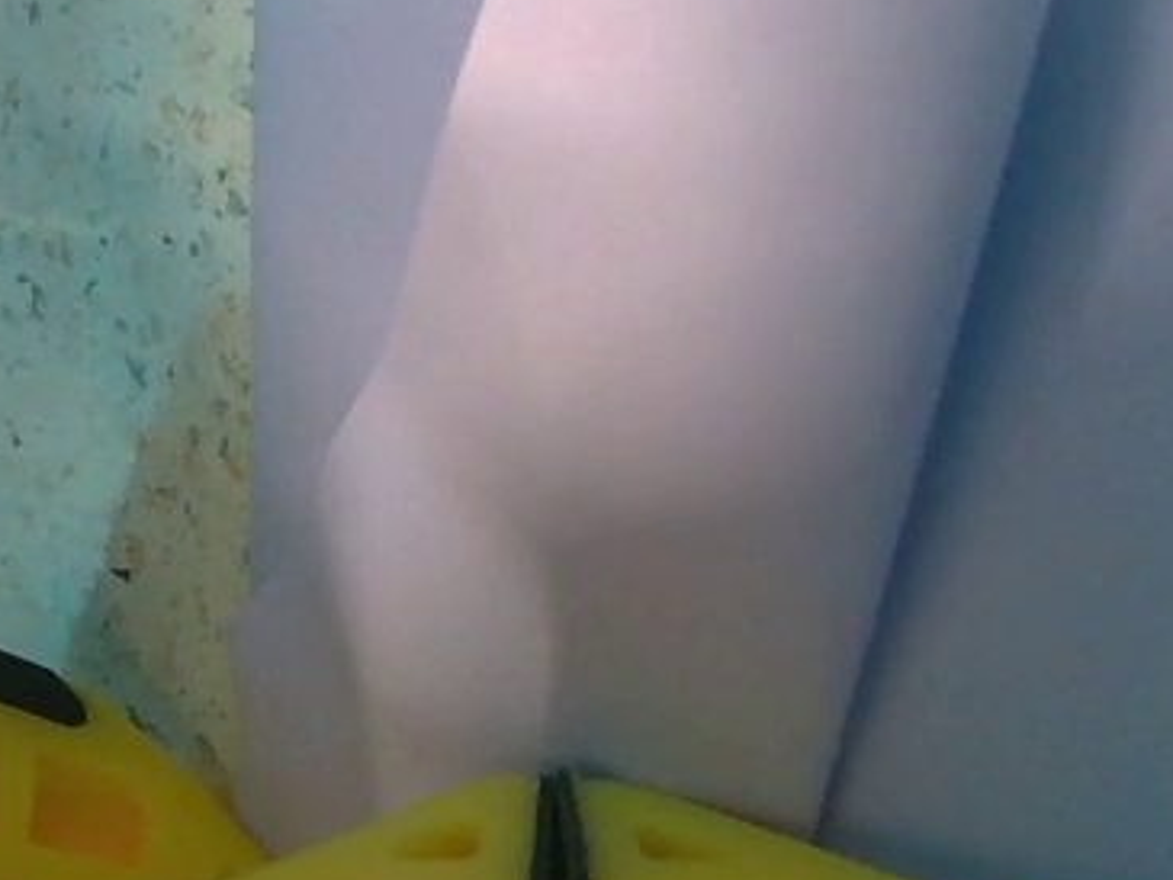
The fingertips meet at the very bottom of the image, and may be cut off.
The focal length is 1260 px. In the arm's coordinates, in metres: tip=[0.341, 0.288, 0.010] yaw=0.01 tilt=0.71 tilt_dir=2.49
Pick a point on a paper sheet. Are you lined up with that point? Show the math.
Paper sheet: pixel (625, 448)
Spot straight below the gripper: (576, 829)
Offset right in the image ~ 0.006 m
Offset up in the image ~ 0.030 m
Image right, in the arm's axes = (cos(yaw), sin(yaw)) = (cos(0.01), sin(0.01)) = (1.000, 0.010)
Image up, in the arm's axes = (-sin(yaw), cos(yaw)) = (-0.010, 1.000)
Move = offset right * image right + offset up * image up = 0.006 * (1.000, 0.010) + 0.030 * (-0.010, 1.000) = (0.006, 0.030) m
Target = tip + move = (0.341, 0.288) + (0.006, 0.030) = (0.347, 0.318) m
Distance to move = sqrt(0.006**2 + 0.030**2) = 0.031 m
Lined up (within 0.02 m)? 0.031 >= 0.02, so no
